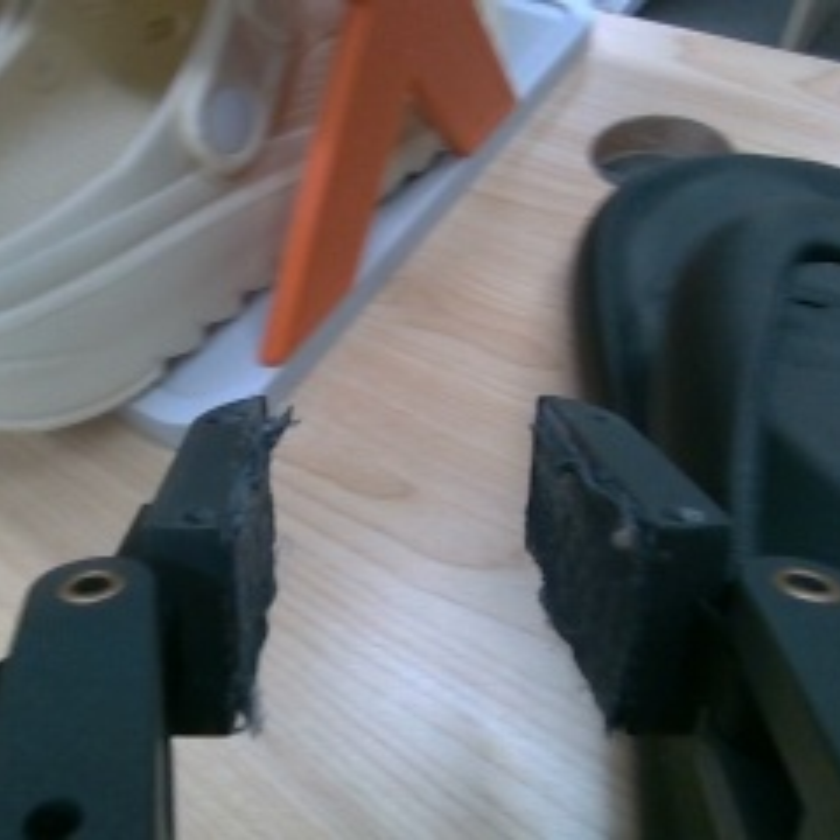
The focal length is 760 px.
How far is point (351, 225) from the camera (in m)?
0.209
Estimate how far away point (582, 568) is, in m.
0.087
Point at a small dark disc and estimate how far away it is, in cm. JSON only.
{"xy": [652, 141], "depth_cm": 28.4}
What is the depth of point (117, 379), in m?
0.198
